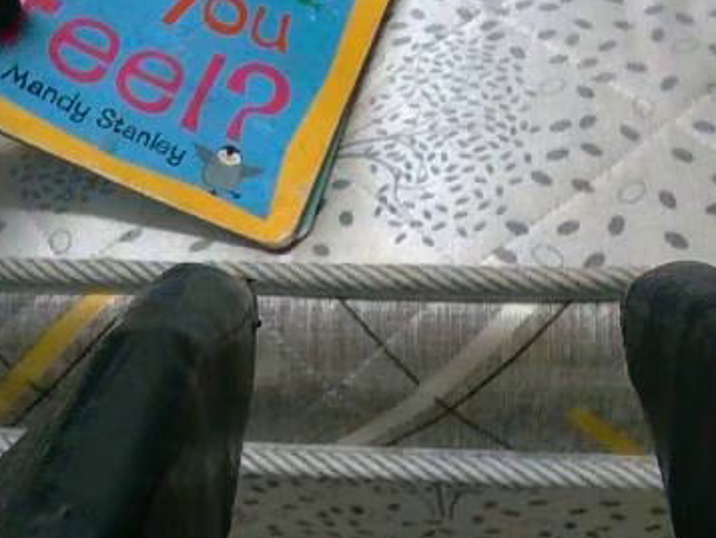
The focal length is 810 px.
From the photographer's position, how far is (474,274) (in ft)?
0.887

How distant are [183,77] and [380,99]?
7.7cm

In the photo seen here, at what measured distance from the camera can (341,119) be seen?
0.319m

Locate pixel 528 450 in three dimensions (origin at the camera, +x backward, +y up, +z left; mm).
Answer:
(-290, -64, -61)

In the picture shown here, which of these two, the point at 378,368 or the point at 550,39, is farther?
the point at 550,39

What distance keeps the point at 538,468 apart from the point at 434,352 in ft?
0.209

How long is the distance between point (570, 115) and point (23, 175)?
21.4 centimetres

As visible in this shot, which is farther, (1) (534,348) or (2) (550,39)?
(2) (550,39)

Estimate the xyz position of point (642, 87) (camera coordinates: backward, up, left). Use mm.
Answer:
(-311, 70, -111)

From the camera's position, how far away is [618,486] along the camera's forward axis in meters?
0.296

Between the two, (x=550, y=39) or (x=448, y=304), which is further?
(x=550, y=39)

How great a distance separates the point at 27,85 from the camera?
0.943 ft

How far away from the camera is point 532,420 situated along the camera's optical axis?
0.917 ft

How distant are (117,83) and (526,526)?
239 mm

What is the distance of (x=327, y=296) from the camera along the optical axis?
0.907 ft

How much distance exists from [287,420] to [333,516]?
0.260ft

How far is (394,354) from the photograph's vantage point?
275 millimetres

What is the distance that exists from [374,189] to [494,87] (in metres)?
0.069

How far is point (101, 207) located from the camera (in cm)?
30.9

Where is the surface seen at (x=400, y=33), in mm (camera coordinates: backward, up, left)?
(-349, 102, -18)

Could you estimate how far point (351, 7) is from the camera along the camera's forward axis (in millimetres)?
345
